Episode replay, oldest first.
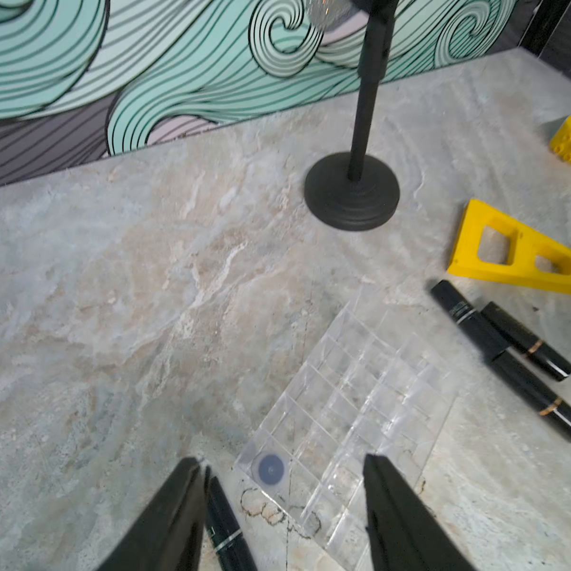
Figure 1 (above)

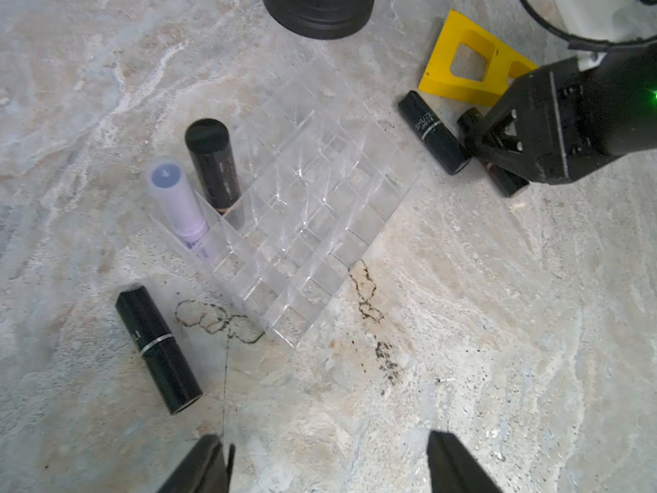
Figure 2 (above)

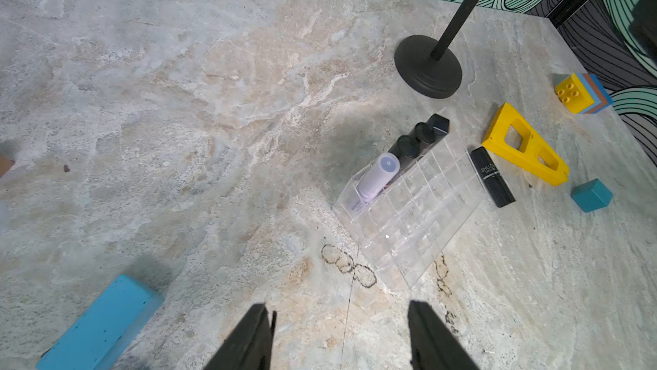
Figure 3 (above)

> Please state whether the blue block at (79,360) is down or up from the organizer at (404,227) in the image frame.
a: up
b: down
b: down
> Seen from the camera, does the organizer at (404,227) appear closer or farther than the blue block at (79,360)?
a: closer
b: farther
b: farther
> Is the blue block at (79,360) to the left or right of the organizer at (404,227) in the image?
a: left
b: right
a: left
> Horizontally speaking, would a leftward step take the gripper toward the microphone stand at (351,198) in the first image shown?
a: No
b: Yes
a: No
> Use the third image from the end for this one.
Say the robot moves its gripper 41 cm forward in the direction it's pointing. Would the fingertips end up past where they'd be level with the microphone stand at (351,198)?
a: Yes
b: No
a: Yes
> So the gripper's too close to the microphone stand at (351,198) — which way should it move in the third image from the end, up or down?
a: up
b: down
b: down
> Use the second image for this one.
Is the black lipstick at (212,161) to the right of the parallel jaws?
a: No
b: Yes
a: No
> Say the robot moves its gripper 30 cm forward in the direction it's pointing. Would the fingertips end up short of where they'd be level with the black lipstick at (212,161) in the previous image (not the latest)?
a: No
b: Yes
a: No
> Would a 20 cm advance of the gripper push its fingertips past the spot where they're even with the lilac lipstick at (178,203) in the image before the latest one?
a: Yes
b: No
a: Yes
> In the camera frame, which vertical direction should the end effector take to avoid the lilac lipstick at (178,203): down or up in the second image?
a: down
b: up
a: down
